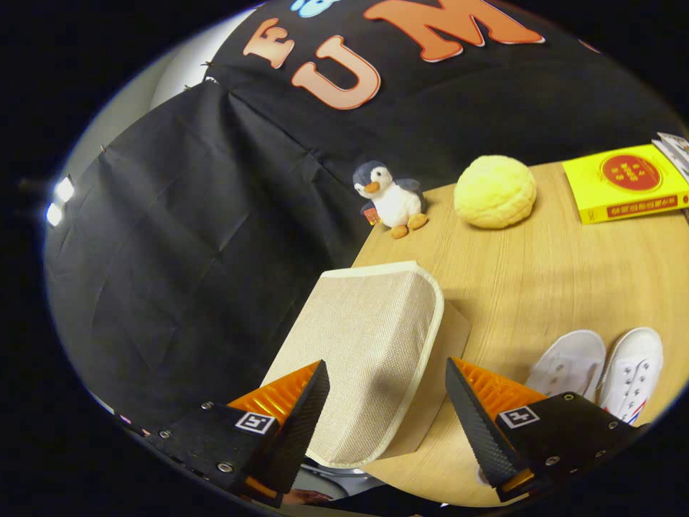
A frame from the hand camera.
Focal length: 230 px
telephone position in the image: Not found
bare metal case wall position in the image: Bare metal case wall not visible
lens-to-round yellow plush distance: 32.9 cm
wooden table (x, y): [548, 280]
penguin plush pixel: [390, 197]
